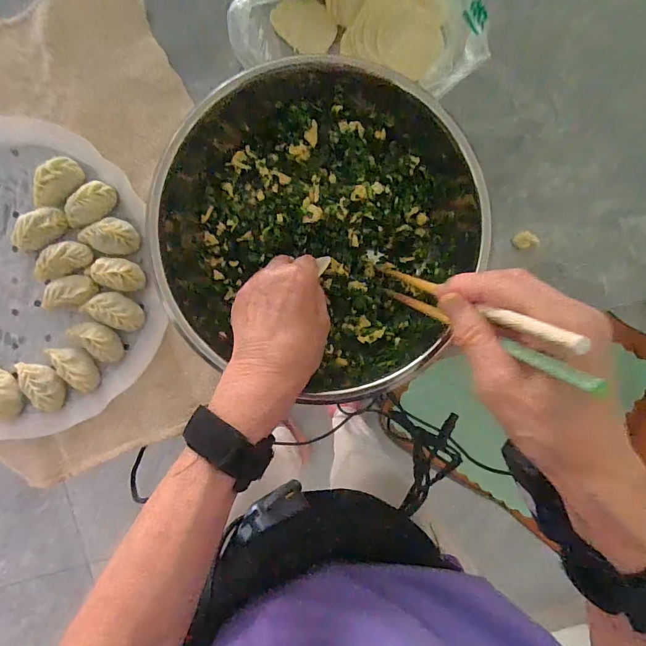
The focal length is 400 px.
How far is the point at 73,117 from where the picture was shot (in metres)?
0.371

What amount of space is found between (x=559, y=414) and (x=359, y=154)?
0.858ft

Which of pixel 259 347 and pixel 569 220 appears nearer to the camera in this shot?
pixel 259 347

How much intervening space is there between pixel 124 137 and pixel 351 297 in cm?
25.7

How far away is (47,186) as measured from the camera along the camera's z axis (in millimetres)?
357

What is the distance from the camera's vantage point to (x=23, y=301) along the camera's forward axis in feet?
1.245

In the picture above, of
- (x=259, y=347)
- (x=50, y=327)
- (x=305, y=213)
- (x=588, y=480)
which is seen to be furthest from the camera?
(x=50, y=327)

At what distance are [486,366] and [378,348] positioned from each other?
147 mm

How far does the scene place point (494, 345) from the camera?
20.5 cm

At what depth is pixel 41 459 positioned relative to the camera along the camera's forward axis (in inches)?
14.94

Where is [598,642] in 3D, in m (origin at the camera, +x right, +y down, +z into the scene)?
(0.145, 0.169, 0.212)

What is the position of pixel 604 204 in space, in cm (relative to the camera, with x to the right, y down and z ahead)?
(26.9, -11.3, 38.3)

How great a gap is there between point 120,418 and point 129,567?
0.197 metres

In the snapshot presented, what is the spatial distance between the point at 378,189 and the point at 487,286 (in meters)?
0.176

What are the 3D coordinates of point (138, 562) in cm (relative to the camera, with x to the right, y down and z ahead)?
(-9.6, 12.4, 20.8)

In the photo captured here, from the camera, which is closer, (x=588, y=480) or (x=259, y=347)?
(x=588, y=480)

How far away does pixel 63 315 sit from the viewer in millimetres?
382

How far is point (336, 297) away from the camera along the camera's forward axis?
350mm

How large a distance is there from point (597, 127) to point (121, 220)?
0.458 meters

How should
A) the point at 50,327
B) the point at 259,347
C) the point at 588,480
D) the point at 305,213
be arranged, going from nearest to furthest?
the point at 588,480
the point at 259,347
the point at 305,213
the point at 50,327

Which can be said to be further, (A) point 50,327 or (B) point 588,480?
(A) point 50,327

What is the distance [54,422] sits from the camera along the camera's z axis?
376 millimetres

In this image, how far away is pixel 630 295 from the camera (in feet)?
1.276
